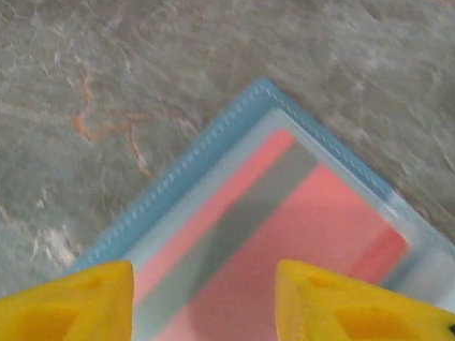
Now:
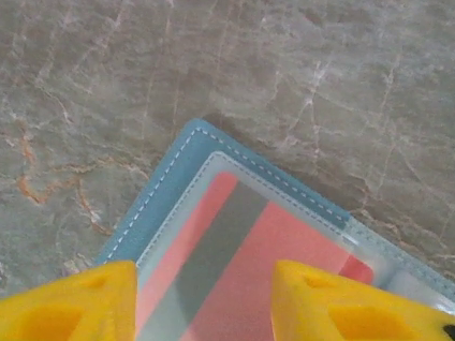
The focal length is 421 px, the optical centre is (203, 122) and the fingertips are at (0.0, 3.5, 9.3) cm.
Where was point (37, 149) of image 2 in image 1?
[95, 92]
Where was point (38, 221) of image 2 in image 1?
[86, 157]
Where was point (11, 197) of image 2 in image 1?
[64, 132]
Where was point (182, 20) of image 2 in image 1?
out of view
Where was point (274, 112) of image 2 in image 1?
[325, 91]
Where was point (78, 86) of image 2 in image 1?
[143, 40]
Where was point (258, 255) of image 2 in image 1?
[293, 219]
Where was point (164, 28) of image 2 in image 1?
[232, 1]
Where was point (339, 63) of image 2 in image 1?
[392, 56]
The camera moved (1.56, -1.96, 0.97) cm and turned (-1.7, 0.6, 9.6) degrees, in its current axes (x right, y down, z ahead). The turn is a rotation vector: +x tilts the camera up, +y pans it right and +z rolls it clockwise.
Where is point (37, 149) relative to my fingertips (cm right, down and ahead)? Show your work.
Same point in image 1: (95, 92)
Lens distortion: small
Corrected for the turn = (95, 92) rotated by (1.7, -0.6, -9.6) degrees = (86, 98)
Disparity in y = 98 - 149 = -51 px
Pixels from centre = 98 - 122 = -24 px
Depth = (focal length * move down - pixels from centre * move ahead) / disparity = (421 * (-1.96) - (-24) * 0.97) / (-51) = (-825.16 - (-23.28)) / (-51) = -801.88 / (-51) = 15.7 cm
Right of the camera = (x - centre x) * depth / focal length = (37 - 203) * 15.7 / 421 = -6.2 cm
Down from the camera = (y - centre y) * depth / focal length = (149 - 122) * 15.7 / 421 = 1.0 cm
Offset = (right, down, depth) - fingertips = (-6.2, 1.0, 15.7) - (0.0, 3.5, 9.3) = (-6.2, -2.5, 6.4) cm
Between the fingers? no
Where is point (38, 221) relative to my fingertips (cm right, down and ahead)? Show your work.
Same point in image 1: (86, 157)
Lens distortion: small
Corrected for the turn = (86, 157) rotated by (1.7, -0.6, -9.6) degrees = (88, 164)
Disparity in y = 164 - 221 = -57 px
Pixels from centre = 164 - 122 = 42 px
Depth = (focal length * move down - pixels from centre * move ahead) / disparity = (421 * (-1.96) - 42 * 0.97) / (-57) = (-825.16 - 40.74) / (-57) = -865.9 / (-57) = 15.2 cm
Right of the camera = (x - centre x) * depth / focal length = (38 - 203) * 15.2 / 421 = -6.0 cm
Down from the camera = (y - centre y) * depth / focal length = (221 - 122) * 15.2 / 421 = 3.6 cm
Offset = (right, down, depth) - fingertips = (-6.0, 3.6, 15.2) - (0.0, 3.5, 9.3) = (-6.0, 0.1, 5.9) cm
Between the fingers? no
